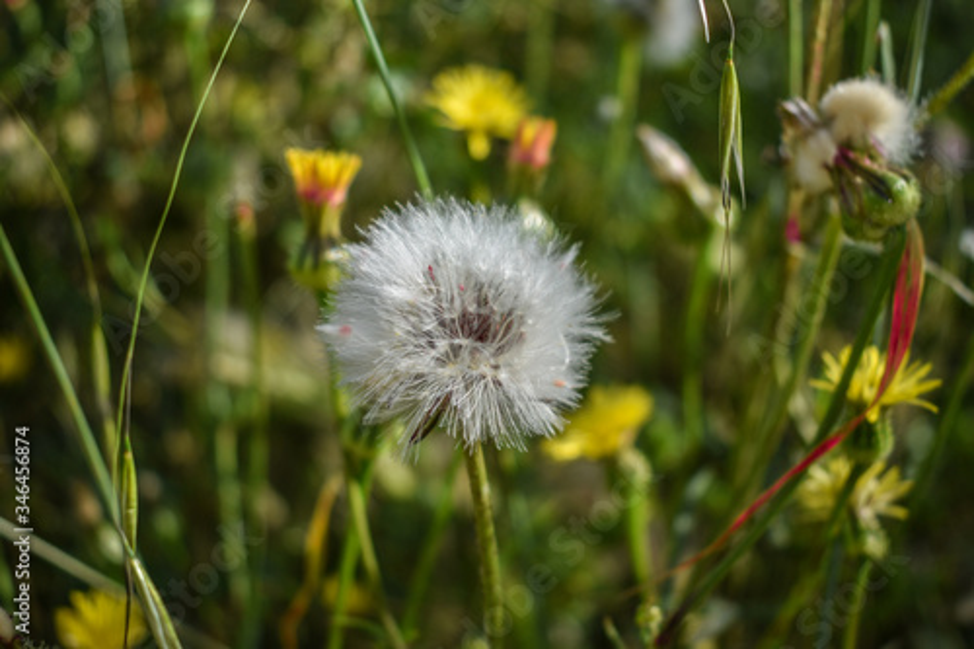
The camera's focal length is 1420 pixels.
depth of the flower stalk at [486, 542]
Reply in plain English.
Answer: The camera is 182mm from the flower stalk at [486, 542].
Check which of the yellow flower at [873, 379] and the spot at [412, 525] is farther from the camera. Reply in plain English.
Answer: The spot at [412, 525] sits farther back.
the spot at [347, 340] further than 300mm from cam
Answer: No
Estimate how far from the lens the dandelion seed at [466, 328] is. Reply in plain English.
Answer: Somewhere near 177mm.
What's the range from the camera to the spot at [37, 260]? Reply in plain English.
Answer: Estimated at 281mm.
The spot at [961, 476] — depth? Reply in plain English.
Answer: Approximately 283mm.
